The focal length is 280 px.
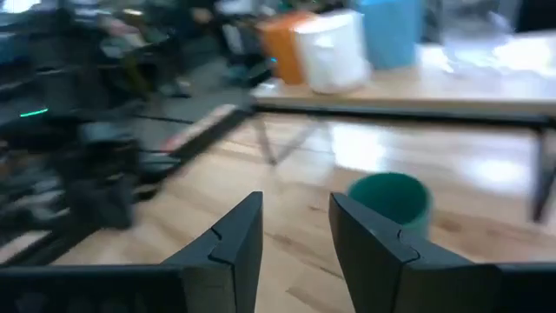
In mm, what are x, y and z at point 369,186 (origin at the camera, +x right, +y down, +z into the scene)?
(98, 33, 297)

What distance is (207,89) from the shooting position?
4.365m

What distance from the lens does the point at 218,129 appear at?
0.766 meters

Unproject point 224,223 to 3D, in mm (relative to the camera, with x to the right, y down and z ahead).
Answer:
(-14, 19, 77)

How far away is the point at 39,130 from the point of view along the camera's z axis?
1.159ft

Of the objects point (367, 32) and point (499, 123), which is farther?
point (499, 123)

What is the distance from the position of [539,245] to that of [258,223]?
13.96 inches

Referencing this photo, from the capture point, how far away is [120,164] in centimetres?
39.2

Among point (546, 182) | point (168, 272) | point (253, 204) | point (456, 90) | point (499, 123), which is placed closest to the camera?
point (168, 272)

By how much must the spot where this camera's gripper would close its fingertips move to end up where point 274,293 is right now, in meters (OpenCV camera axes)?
(-0.014, 0.142, 0.217)

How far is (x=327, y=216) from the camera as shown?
407 millimetres

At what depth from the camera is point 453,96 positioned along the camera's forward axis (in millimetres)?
302

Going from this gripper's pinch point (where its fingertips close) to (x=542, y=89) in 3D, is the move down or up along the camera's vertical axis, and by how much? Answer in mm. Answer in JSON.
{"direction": "up", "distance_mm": 79}

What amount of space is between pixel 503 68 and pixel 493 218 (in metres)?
0.175

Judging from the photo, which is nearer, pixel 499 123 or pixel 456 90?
pixel 456 90

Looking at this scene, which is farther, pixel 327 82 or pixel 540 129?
pixel 540 129

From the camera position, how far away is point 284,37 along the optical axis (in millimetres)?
423

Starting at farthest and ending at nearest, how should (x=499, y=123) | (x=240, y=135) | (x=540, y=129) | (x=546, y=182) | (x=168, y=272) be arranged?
(x=240, y=135) > (x=499, y=123) > (x=540, y=129) > (x=546, y=182) > (x=168, y=272)

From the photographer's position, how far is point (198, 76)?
4.628m

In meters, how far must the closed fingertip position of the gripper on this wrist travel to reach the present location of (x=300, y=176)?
0.397

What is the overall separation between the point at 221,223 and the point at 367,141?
506 mm

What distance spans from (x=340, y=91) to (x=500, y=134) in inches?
11.27

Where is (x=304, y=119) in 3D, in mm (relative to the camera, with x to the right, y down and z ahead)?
(68, -86, 699)

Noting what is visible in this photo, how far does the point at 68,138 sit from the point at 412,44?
1.597 feet

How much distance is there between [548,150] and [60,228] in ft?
2.574

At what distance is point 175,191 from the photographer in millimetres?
578

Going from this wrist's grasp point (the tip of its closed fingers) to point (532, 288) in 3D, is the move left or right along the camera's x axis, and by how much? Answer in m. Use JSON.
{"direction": "right", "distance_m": 0.022}
